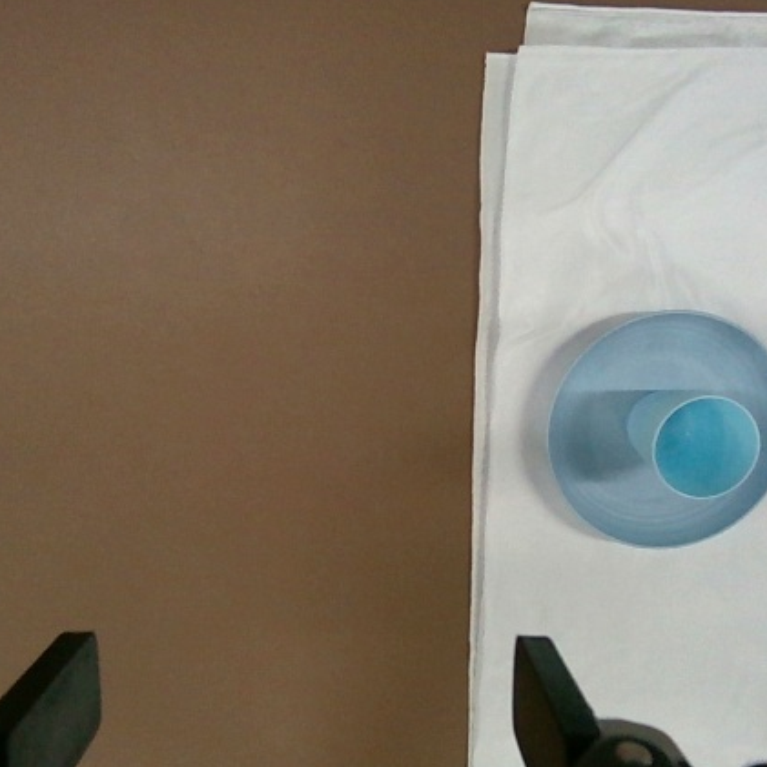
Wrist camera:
Should a claim that the cup takes up more space than the plate @ column 602, row 472 be corrected?
Yes.
If the cup swapped spots with whatever lies at the centre of the frame, would the centre item head left or right?
Right.
If the cup were used as a stand-in for the size of the plate @ column 602, row 472, would that overestimate or underestimate the size of the plate @ column 602, row 472?
Underestimate.
Of the left or right border of the picture, which does the cup sit nearer to?
Right.
